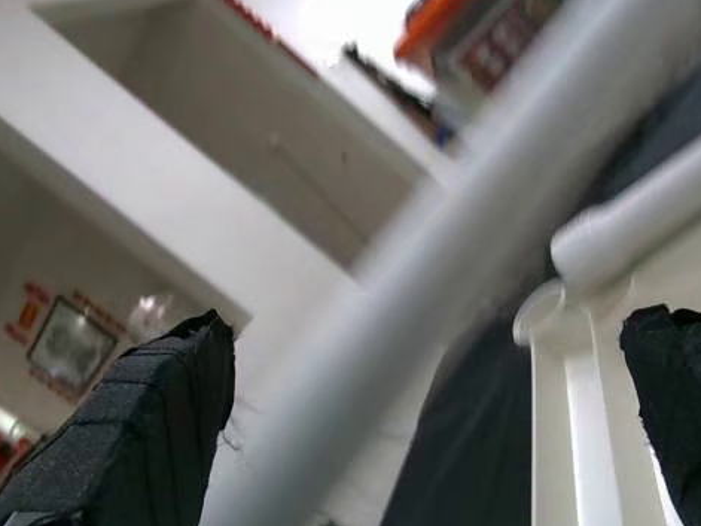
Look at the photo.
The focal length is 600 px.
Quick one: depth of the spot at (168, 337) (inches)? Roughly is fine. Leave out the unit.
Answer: 4
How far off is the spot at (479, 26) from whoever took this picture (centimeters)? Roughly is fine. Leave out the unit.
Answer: 100
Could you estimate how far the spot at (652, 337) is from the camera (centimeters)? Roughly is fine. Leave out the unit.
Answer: 9
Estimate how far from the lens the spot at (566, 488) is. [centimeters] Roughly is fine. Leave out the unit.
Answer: 33
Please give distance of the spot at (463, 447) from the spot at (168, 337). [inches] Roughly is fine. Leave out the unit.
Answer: 18
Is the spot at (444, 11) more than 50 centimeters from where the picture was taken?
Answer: Yes
